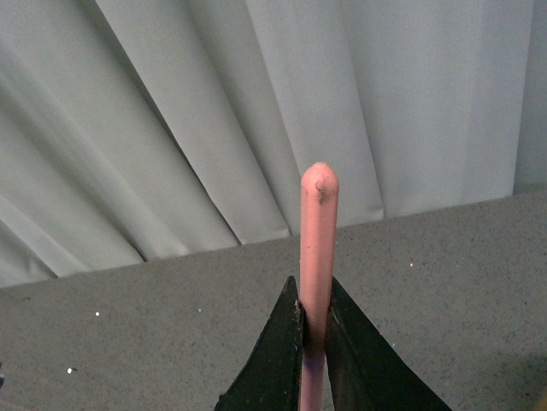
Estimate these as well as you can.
<question>between the spot at 405,350 and the spot at 238,218 which is further from camera</question>
<answer>The spot at 238,218.</answer>
<question>What is the depth value of the spot at 223,238?</question>
<answer>0.534 m.</answer>
<question>What distance is the spot at 485,147 from the camera at?</question>
<answer>0.397 m.</answer>
<question>Looking at this photo, what's the depth of the spot at 521,259?</question>
<answer>0.379 m.</answer>
<question>In this photo, does the spot at 499,267 lie less than 0.16 m from the point the shot was taken from? Reply YES or NO.</question>
<answer>NO.</answer>
